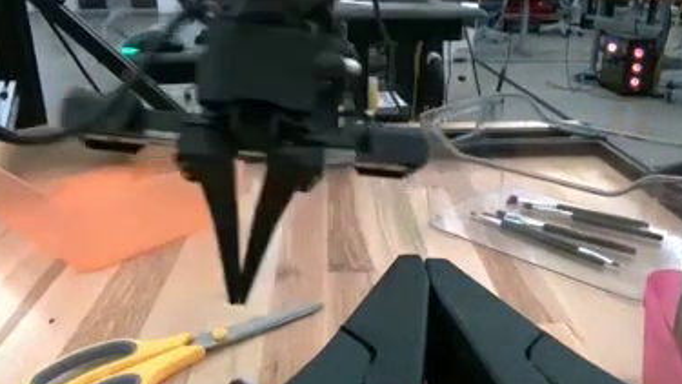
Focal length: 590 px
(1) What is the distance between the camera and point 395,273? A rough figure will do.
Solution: 96 millimeters.
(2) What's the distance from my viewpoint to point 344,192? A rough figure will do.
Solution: 656 millimeters.
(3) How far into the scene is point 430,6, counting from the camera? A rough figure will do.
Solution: 1313 millimeters.
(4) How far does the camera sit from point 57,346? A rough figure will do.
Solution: 403 millimeters.
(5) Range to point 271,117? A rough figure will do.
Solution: 288 millimeters.
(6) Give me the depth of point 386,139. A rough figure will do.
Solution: 303 millimeters.
